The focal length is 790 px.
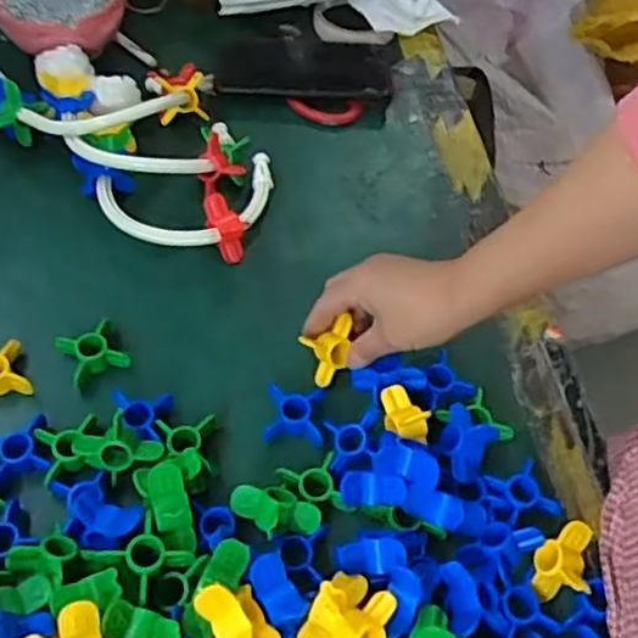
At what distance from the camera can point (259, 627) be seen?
0.439 meters

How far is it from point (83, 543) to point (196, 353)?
0.534 feet

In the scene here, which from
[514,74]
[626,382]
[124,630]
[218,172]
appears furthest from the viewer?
[626,382]

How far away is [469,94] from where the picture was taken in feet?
3.117

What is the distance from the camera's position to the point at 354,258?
0.656 meters

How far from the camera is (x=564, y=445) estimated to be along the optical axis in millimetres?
551

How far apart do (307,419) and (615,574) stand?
21.0cm

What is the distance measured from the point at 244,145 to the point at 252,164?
0.057 ft

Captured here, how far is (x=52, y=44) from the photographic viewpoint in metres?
0.665

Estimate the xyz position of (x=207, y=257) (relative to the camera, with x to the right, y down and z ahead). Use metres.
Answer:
(-0.086, -0.048, 0.614)

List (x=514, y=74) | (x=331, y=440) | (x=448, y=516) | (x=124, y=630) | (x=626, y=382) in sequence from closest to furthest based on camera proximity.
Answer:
(x=124, y=630), (x=448, y=516), (x=331, y=440), (x=514, y=74), (x=626, y=382)

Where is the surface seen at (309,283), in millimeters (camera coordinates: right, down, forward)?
(-7, -29, 632)

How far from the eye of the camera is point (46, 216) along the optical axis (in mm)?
634

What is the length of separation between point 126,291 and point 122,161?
98mm

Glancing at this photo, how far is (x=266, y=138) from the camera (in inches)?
26.90

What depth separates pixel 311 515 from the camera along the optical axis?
495 millimetres

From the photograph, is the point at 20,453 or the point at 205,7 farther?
the point at 205,7

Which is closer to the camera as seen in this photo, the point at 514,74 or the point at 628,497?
the point at 628,497

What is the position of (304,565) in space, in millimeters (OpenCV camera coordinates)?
(-8, 148, 482)

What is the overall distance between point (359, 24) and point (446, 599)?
535mm

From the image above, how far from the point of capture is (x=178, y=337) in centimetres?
59.5

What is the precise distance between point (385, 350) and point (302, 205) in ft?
0.583

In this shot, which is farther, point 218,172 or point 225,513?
point 218,172
